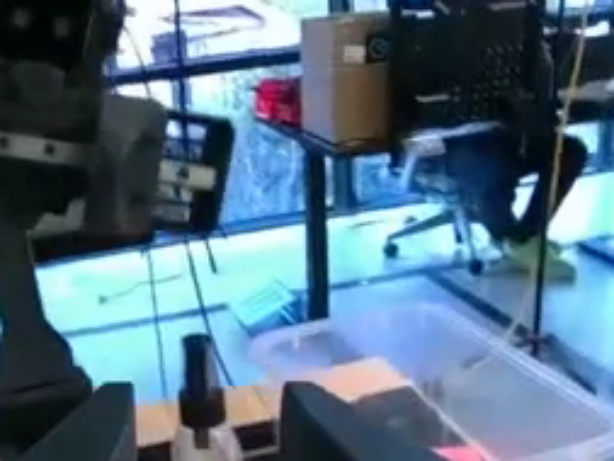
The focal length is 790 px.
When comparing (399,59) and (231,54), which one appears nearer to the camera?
(399,59)

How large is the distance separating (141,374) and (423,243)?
161.5cm

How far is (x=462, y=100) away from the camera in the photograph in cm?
244.7

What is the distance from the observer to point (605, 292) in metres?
3.284

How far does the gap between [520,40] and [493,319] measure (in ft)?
3.383

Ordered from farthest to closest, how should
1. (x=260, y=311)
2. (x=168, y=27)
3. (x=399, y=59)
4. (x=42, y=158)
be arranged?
(x=168, y=27) > (x=260, y=311) > (x=399, y=59) > (x=42, y=158)

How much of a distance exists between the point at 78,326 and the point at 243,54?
148.0 cm

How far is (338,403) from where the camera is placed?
99 millimetres

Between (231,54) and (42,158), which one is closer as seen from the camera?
(42,158)

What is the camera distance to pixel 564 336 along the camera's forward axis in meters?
2.957

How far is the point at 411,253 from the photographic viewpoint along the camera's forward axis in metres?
3.648

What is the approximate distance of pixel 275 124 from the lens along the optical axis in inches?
110.25

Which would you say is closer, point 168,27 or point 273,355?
point 273,355

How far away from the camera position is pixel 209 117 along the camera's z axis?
0.373 meters

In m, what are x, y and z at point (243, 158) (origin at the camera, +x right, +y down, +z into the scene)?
(-0.304, -0.331, 3.697)

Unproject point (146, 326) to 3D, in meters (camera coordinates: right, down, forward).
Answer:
(-0.626, 0.374, 3.011)

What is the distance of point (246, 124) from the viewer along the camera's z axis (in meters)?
3.662

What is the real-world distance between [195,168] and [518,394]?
35.8 centimetres

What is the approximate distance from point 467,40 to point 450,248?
1.449 meters

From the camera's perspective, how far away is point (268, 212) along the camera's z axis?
382.1 cm

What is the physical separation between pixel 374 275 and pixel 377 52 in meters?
1.223

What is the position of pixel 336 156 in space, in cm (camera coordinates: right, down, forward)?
(7.4, -21.6, 240.7)

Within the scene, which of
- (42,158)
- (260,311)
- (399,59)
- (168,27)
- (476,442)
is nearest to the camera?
(42,158)
